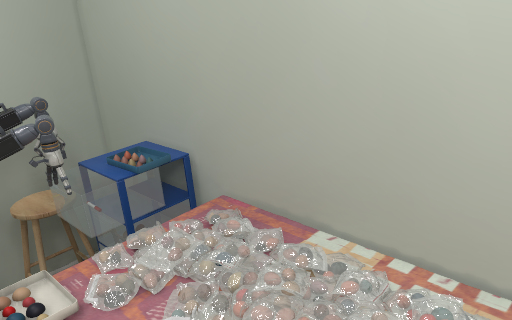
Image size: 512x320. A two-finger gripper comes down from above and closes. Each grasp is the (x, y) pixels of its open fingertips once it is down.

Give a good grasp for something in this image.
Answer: [[182, 314], [203, 309]]

